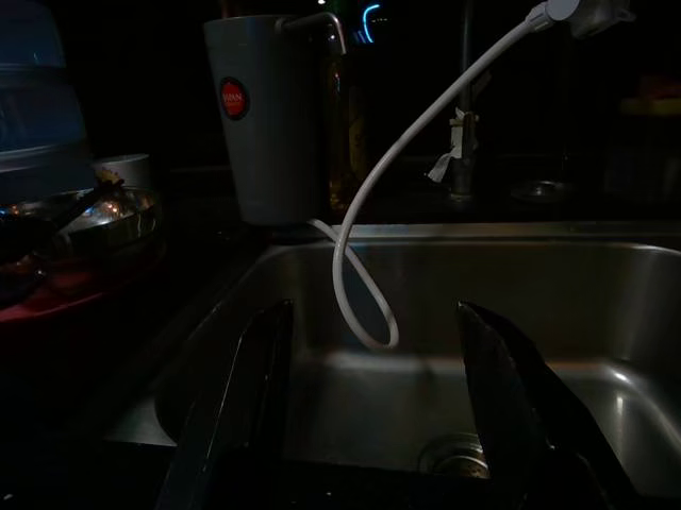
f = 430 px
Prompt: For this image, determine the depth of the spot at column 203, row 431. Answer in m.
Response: Roughly 0.066 meters.

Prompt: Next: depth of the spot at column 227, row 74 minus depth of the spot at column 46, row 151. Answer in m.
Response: Roughly -0.088 meters.

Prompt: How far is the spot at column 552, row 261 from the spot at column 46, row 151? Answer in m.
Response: Roughly 0.669 meters.

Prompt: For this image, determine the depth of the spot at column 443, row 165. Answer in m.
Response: Roughly 0.550 meters.

